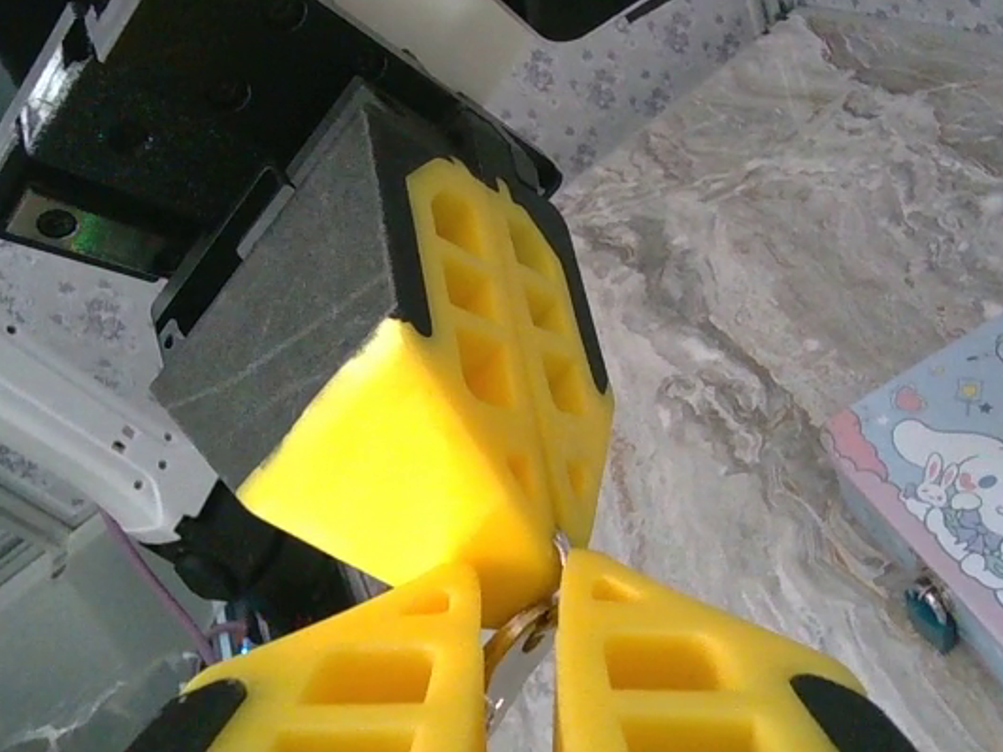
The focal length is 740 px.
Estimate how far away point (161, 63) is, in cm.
10.4
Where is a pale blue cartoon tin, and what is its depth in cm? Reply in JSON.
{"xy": [998, 490], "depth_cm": 33.1}
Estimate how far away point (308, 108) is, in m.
0.118
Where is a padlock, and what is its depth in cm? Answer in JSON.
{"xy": [934, 617], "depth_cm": 34.8}
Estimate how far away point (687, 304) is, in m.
0.604
